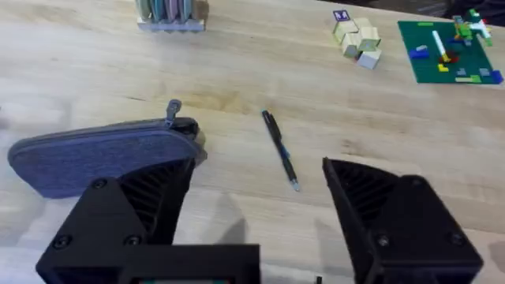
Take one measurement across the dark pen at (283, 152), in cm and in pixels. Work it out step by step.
Real size: about 14.4 cm
Endpoints: (265, 110), (299, 190)
Size in the image = sqrt((299 - 265)^2 + (190 - 110)^2) = 87 px
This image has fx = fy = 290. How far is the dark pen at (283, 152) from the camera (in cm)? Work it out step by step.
Depth = focal length * real size / size in the image = 290 * 14.4 / 87 = 48.0 cm
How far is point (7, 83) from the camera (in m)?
0.494
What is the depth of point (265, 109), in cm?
50.0
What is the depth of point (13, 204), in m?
0.407
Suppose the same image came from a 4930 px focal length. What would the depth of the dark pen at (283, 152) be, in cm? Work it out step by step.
Depth = focal length * real size / size in the image = 4930 * 14.4 / 87 = 816.0 cm
